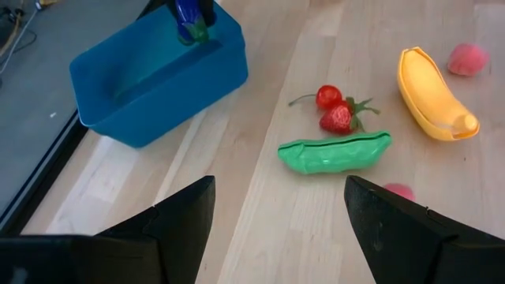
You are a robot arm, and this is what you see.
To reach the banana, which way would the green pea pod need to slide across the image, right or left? right
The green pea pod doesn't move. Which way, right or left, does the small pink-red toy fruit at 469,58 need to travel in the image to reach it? left
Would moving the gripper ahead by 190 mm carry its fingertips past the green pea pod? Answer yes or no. yes
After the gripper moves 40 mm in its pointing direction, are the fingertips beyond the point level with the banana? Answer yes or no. no
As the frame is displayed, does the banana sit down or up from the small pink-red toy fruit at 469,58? down
